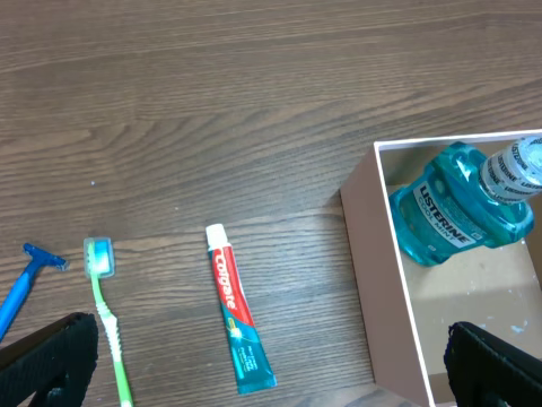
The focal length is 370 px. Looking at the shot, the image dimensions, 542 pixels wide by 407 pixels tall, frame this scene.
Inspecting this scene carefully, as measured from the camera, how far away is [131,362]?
1.014 feet

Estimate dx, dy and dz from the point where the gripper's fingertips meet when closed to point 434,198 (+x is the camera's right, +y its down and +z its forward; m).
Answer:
(0.119, -0.038, 0.168)

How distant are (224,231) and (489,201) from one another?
0.209 meters

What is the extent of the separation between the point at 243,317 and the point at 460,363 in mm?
239

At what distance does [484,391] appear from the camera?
80mm

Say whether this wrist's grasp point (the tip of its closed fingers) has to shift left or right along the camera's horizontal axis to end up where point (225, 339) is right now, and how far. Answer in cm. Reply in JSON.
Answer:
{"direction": "left", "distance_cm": 3.9}

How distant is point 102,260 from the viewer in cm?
32.3

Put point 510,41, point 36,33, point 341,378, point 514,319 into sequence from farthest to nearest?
point 510,41
point 36,33
point 514,319
point 341,378

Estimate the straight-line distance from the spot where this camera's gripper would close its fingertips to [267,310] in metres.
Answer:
0.244

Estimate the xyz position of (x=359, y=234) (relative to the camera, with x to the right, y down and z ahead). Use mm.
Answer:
(78, 27, 323)

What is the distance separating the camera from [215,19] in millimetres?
428

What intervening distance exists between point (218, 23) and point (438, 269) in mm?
362

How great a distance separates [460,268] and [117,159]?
1.161 ft

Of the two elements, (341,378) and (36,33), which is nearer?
(341,378)

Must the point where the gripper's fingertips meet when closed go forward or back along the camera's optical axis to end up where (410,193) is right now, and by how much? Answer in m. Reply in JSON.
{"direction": "forward", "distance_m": 0.196}

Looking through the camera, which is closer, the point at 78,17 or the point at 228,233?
the point at 228,233

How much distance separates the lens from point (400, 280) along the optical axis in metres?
0.251

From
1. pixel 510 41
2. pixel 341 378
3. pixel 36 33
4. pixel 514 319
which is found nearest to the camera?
pixel 341 378

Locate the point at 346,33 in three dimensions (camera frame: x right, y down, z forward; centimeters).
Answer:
(9.0, -20.3, 43.7)

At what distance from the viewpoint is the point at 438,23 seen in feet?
1.484

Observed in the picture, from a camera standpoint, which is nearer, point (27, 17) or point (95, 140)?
point (95, 140)

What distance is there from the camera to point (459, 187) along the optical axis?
0.242m

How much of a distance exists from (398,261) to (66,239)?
0.290 m

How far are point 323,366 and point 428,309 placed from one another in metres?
0.113

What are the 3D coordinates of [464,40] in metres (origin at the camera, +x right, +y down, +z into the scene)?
(0.238, -0.200, 0.447)

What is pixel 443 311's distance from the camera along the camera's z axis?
0.342m

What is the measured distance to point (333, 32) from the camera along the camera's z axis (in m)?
0.436
